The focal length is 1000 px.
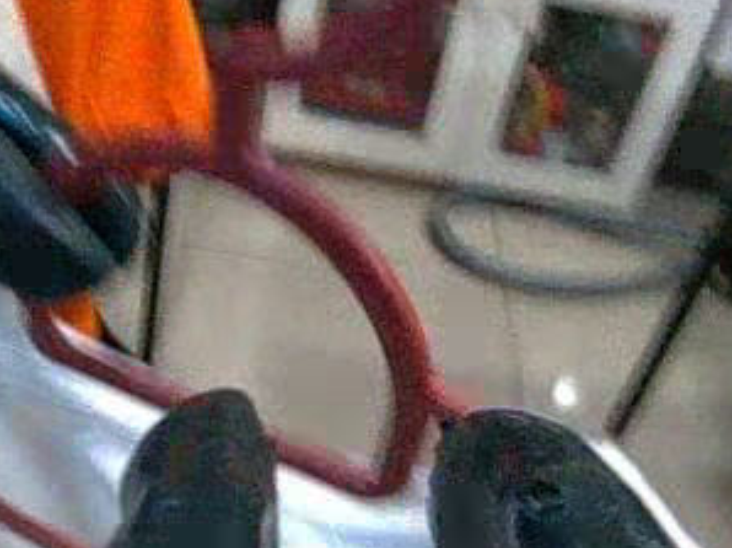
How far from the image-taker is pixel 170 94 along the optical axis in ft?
2.687

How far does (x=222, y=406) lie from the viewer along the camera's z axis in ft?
0.304

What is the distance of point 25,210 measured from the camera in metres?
0.145

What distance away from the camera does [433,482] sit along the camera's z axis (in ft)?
0.310

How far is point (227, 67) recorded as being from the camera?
131 millimetres

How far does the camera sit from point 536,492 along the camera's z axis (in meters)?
0.076

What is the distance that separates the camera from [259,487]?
0.080 metres

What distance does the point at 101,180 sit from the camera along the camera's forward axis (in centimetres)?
13.8

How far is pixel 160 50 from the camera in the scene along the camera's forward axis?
80.6cm
